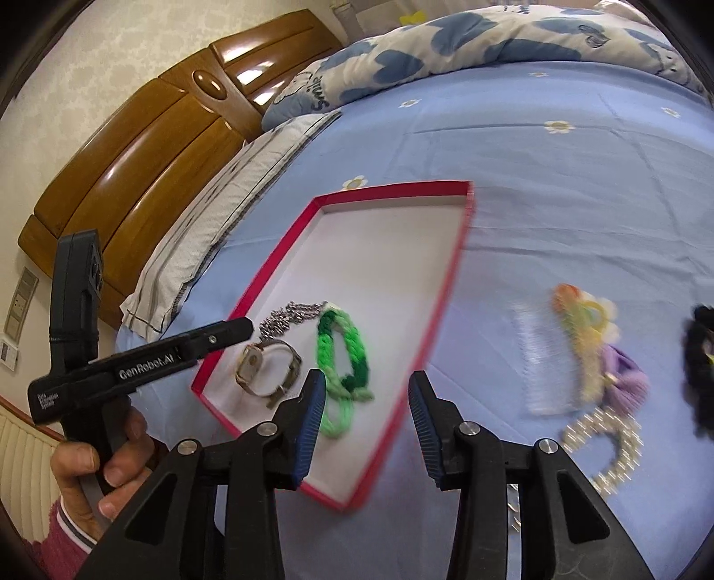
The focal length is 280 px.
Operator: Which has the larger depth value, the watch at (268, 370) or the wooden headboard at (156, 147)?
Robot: wooden headboard
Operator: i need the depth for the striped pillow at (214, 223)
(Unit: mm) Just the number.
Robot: 493
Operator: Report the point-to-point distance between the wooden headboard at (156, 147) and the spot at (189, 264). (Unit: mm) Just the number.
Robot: 576
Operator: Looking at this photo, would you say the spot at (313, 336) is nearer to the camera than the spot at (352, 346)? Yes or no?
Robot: no
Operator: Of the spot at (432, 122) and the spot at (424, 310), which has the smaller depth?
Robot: spot at (424, 310)
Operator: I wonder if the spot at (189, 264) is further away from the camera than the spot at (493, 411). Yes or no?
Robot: yes
